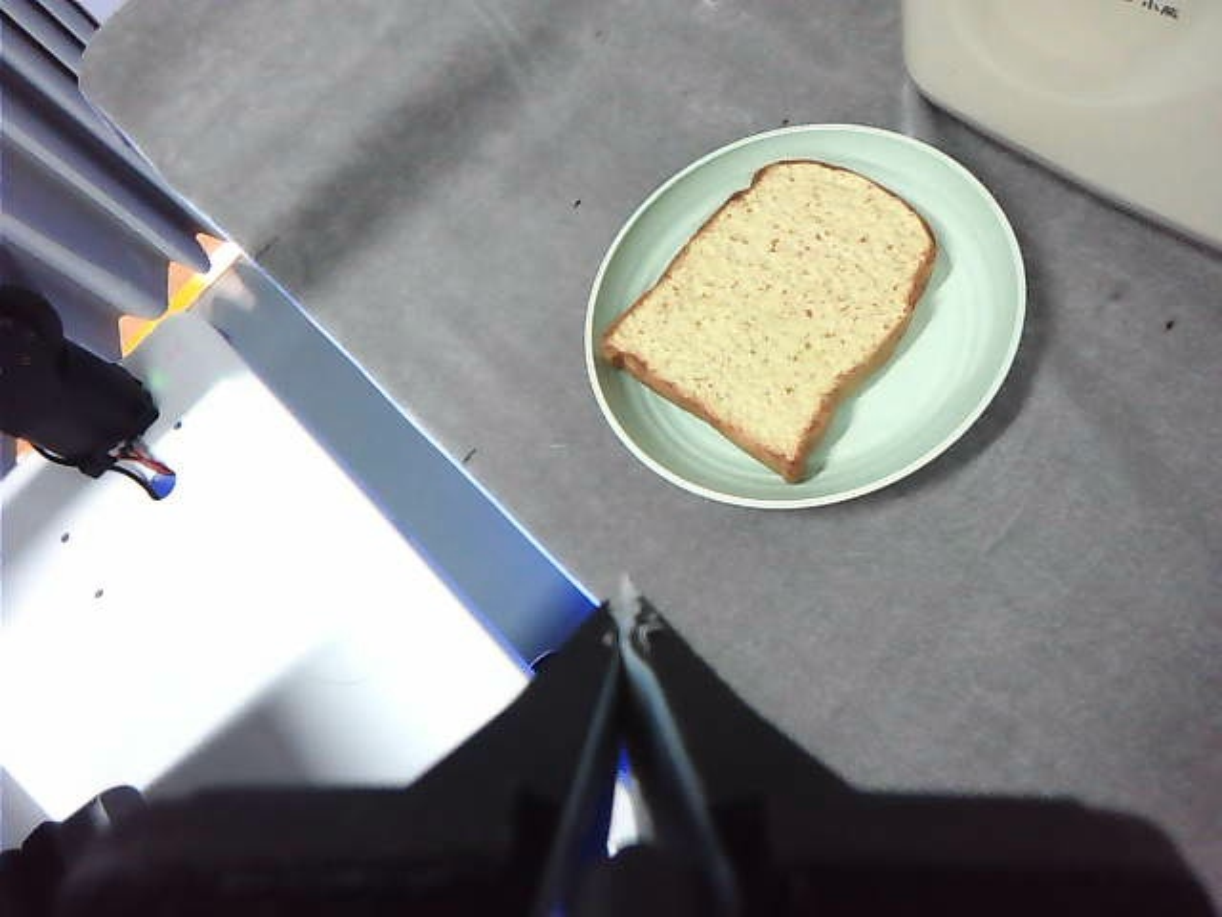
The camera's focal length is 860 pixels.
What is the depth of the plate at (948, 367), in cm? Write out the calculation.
True size ≈ 19.7 cm
Edges: (587, 316), (1022, 316)
Size in the image = 1022 - 587 = 435 px
Distance from the camera = focal length × true size / size in the image = 860 × 19.7 / 435 = 38.9 cm
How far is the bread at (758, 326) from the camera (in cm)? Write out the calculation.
True size ≈ 14.1 cm
Edges: (697, 414), (863, 178)
Size in the image = √((863 - 697)² + (414 - 178)²) = 289 px
Distance from the camera = focal length × true size / size in the image = 860 × 14.1 / 289 = 42.0 cm
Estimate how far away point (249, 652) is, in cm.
44.3
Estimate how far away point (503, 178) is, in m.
0.512
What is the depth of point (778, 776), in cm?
8.2
